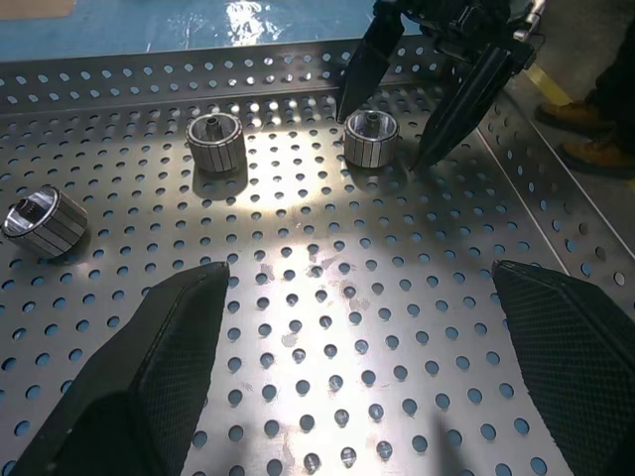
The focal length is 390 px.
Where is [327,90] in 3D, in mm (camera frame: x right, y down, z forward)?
(7, -120, 308)

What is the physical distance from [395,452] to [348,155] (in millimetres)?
170

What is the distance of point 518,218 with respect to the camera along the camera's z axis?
0.23 meters

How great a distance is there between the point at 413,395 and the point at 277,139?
0.19 metres

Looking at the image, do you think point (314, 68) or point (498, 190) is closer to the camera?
point (498, 190)

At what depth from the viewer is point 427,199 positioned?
0.785 ft

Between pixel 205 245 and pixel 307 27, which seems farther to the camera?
pixel 307 27

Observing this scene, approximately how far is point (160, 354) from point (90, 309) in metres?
0.15

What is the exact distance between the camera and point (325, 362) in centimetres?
17.7

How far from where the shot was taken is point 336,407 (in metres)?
0.17

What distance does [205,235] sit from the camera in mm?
221

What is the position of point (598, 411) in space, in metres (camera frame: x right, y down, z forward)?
(0.047, 0.029, 0.065)

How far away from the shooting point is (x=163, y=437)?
6.4 cm

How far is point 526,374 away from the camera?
87 mm

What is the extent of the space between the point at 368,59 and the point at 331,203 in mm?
102

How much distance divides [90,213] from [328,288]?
0.493 feet

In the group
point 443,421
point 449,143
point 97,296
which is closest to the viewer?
point 443,421

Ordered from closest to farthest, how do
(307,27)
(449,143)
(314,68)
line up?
(449,143) < (314,68) < (307,27)

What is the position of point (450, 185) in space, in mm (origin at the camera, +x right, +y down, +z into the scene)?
(83, -35, 245)

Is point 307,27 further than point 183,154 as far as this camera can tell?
Yes

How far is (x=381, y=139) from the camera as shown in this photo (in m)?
0.23

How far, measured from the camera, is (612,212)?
0.21m

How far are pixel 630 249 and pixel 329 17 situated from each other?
11.91 inches
